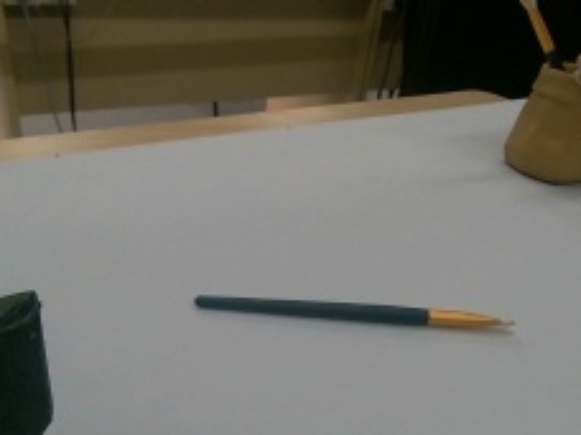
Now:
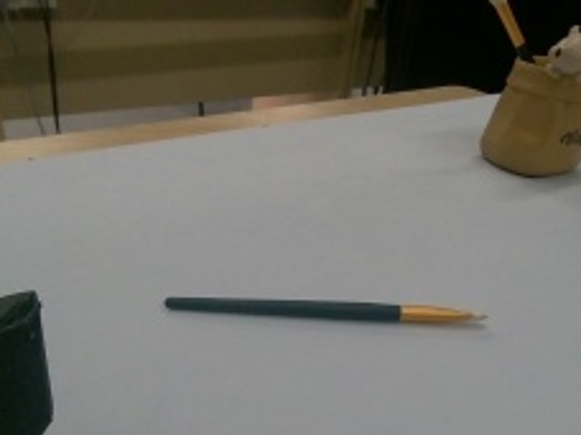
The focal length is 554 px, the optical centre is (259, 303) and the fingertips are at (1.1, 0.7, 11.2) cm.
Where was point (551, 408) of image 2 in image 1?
[566, 412]
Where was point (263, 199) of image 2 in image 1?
[287, 201]
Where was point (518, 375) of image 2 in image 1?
[545, 381]
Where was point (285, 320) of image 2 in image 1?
[310, 322]
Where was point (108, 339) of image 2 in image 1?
[126, 337]
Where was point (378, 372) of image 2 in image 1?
[405, 375]
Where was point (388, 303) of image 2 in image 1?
[414, 307]
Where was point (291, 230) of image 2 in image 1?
[315, 232]
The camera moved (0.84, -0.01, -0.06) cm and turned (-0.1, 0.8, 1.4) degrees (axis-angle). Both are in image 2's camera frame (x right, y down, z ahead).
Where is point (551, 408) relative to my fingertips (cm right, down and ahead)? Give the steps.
In image 1: (566, 412)
Lens distortion: small
With the camera's turn undone = (566, 412) rotated by (0.1, -0.8, -1.4) degrees = (558, 403)
Parallax in x = 558 - 551 = 7 px, too small to triangulate
Estimated depth: about 22.2 cm
Right of the camera = (x - centre x) * depth / focal length = (551 - 259) * 22.2 / 554 = 11.7 cm
Down from the camera = (y - centre y) * depth / focal length = (408 - 303) * 22.2 / 554 = 4.2 cm
From the fingertips = (right, down, depth) - fingertips = (11.7, 4.2, 22.2) - (1.1, 0.7, 11.2) = (10.6, 3.5, 11.0) cm
Between the fingers? no
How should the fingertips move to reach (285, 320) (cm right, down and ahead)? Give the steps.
In image 1: (310, 322)
Lens distortion: small
With the camera's turn undone = (310, 322) rotated by (0.1, -0.8, -1.4) degrees = (303, 320)
Parallax in x = 303 - 285 = 18 px
Pixels from centre = 303 - 259 = 44 px
Depth = (focal length * move right - pixels from centre * move ahead) / parallax = (554 * 0.84 - 44 * (-0.06)) / 18 = (465.36 - (-2.64)) / 18 = 468 / 18 = 26.0 cm
Right of the camera = (x - centre x) * depth / focal length = (285 - 259) * 26.0 / 554 = 1.2 cm
Down from the camera = (y - centre y) * depth / focal length = (320 - 303) * 26.0 / 554 = 0.8 cm
From the fingertips = (right, down, depth) - fingertips = (1.2, 0.8, 26.0) - (1.1, 0.7, 11.2) = (0.1, 0.1, 14.8) cm
Between the fingers? no
